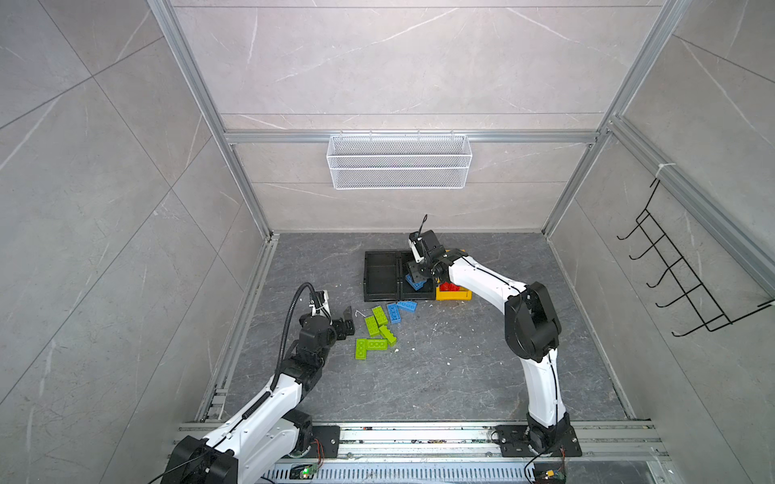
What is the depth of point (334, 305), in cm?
101.7
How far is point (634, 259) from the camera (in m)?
0.79
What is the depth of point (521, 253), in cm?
117.1
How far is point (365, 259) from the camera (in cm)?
104.7
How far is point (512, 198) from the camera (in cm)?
115.1
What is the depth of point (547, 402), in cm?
61.3
